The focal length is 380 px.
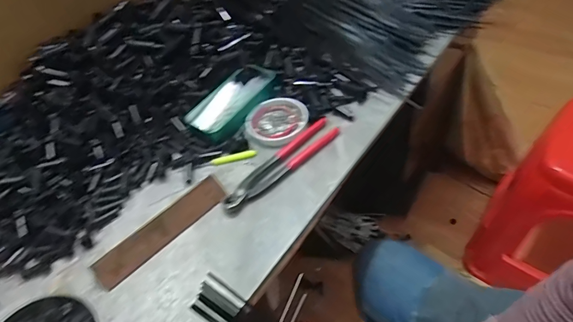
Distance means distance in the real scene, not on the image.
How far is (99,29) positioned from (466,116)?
43.29 inches

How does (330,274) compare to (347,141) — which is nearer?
(347,141)

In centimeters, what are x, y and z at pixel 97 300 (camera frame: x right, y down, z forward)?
(-22.3, 16.5, 45.1)

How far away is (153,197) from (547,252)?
102.0 cm

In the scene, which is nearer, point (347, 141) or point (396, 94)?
point (347, 141)

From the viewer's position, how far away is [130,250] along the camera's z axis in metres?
0.471

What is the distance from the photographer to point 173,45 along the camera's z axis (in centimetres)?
73.1

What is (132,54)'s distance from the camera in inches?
28.09

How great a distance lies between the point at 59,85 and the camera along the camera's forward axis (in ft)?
2.265

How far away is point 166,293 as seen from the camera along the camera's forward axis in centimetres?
44.6

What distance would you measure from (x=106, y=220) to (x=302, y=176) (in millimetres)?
278

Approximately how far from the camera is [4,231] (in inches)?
20.78

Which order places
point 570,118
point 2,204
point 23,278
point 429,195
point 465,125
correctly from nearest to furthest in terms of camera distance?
point 23,278 < point 2,204 < point 570,118 < point 465,125 < point 429,195

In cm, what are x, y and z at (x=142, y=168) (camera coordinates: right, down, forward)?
(-21.5, 1.1, 57.1)

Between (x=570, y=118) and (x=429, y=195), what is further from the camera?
(x=429, y=195)

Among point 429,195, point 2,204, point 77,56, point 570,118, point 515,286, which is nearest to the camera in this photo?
point 2,204

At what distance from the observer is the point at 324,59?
0.689m

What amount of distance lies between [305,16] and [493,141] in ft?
3.125

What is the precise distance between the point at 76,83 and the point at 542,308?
0.760 meters

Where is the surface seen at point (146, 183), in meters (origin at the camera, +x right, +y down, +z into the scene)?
(-0.207, 0.033, 0.564)

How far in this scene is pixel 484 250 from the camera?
45.65 inches

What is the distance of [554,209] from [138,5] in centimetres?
108.0

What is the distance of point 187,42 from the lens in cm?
72.8
